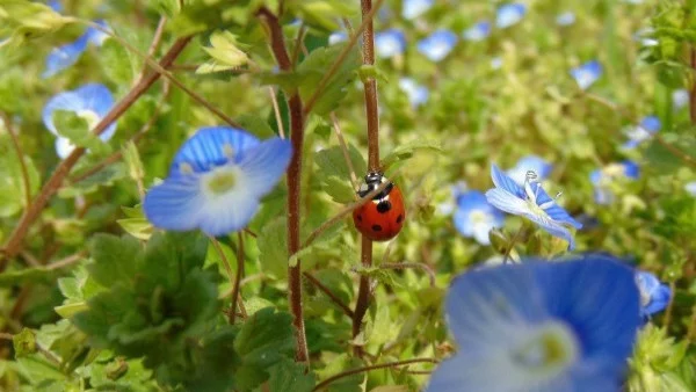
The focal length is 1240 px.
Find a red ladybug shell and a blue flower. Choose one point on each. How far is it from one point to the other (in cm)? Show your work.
Red ladybug shell: pixel (379, 210), depth ≈ 12.8 cm
Blue flower: pixel (217, 181), depth ≈ 11.1 cm
Difference across the image ≈ 1.5 cm
Depth difference = 12.8 - 11.1 = 1.7 cm
Straight-line distance = √(difference across the image² + depth difference²) = √(1.5² + 1.7²) = 2.3 cm
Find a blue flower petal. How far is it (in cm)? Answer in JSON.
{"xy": [212, 149], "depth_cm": 11.0}
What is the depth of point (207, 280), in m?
0.106
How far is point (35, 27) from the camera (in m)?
0.125
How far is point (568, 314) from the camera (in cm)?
9.6
